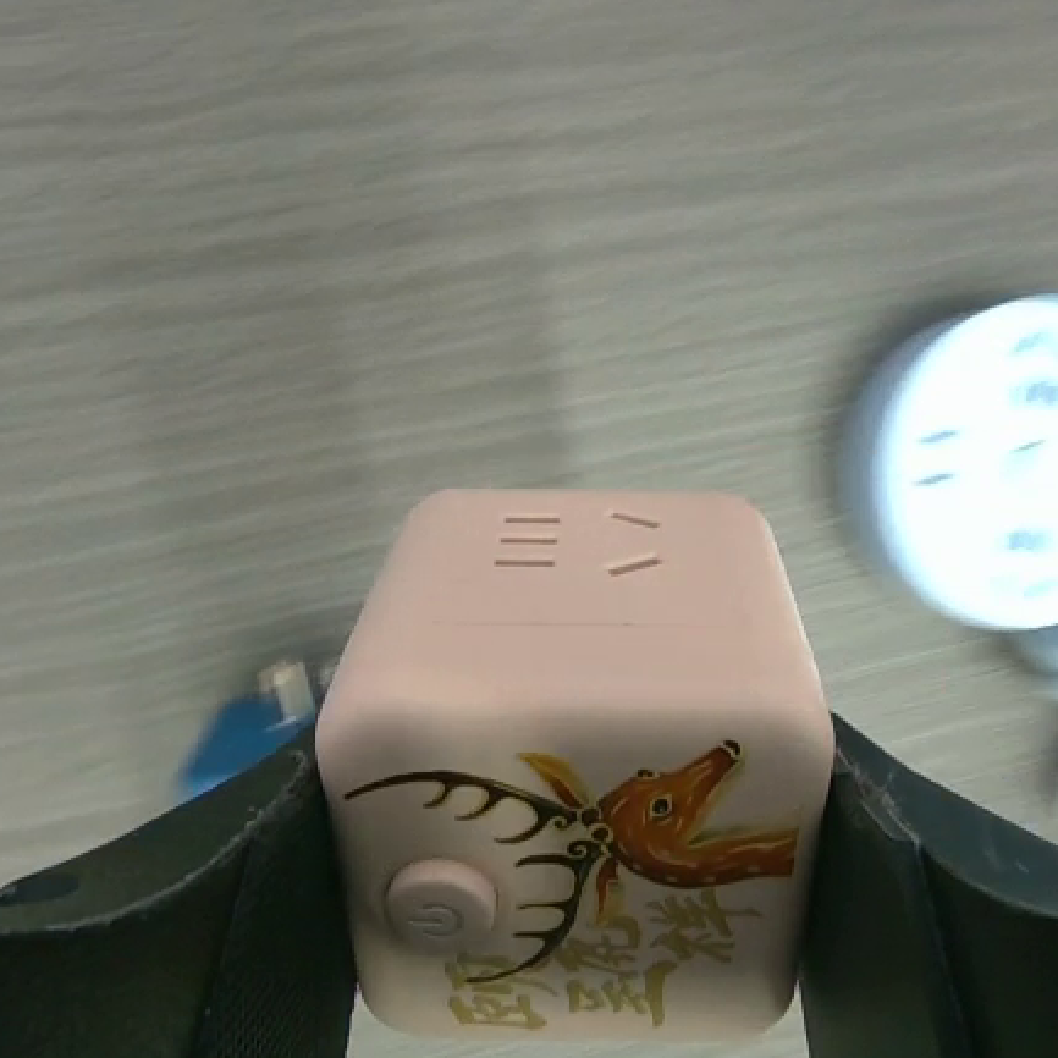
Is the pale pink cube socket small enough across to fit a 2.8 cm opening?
no

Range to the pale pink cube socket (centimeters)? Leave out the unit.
10.1

